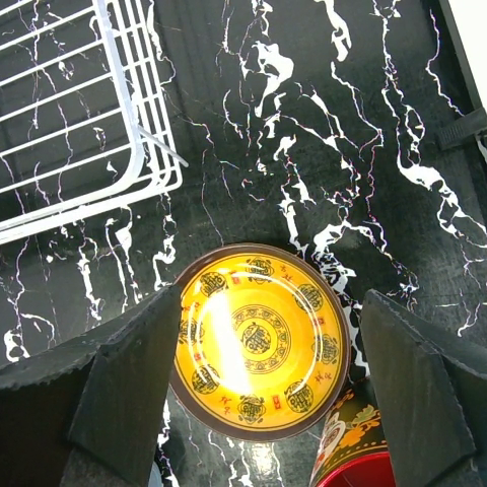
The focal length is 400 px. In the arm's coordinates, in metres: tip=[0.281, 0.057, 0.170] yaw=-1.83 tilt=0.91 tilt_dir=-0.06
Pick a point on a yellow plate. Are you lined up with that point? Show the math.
Yellow plate: at (262, 355)
Going straight down, the gripper lands at: (320, 277)
Error right in the image ~ -0.049 m
Error up in the image ~ -0.063 m
Image right, in the arm's axes = (cos(yaw), sin(yaw)) = (cos(-1.83), sin(-1.83)) = (-0.256, -0.967)
Image up, in the arm's axes = (-sin(yaw), cos(yaw)) = (0.967, -0.256)
Move = error right * image right + error up * image up = -0.049 * (-0.256, -0.967) + (-0.063) * (0.967, -0.256) = (-0.048, 0.064) m
Target = tip + move = (0.281, 0.057) + (-0.048, 0.064) = (0.233, 0.121) m
Distance to move = sqrt((-0.048)**2 + 0.064**2) = 0.080 m
Lined up (within 0.02 m)? 0.080 >= 0.02, so no
